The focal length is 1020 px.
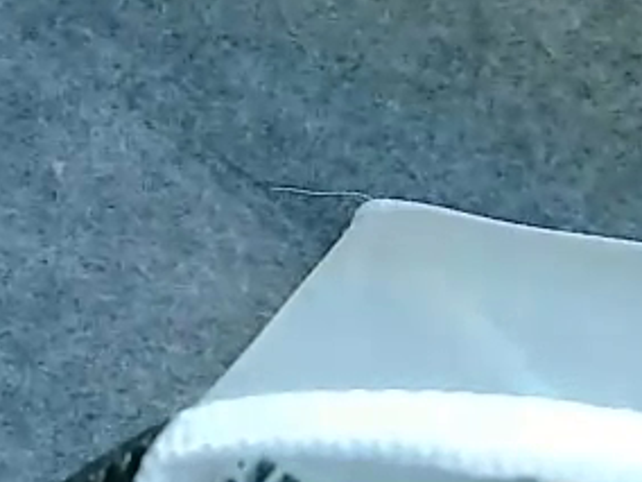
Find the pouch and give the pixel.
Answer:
[591,324]

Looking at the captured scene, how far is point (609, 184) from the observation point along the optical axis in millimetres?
311

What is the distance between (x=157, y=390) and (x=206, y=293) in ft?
0.098

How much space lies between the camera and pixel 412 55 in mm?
311

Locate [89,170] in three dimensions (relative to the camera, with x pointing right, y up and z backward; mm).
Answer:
(-65, 20, -280)

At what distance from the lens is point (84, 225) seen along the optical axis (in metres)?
0.275

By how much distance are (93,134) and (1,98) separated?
0.028 m

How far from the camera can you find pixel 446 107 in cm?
30.8

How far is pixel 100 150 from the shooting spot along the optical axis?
0.283 m

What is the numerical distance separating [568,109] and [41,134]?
0.511ft

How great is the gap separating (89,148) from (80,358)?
6.0 centimetres

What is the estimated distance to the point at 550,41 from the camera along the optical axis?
1.053 feet

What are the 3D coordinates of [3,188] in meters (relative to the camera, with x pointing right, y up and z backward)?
(-0.087, 0.014, -0.274)

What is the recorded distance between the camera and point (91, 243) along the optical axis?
0.274 meters

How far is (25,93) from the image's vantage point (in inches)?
11.16
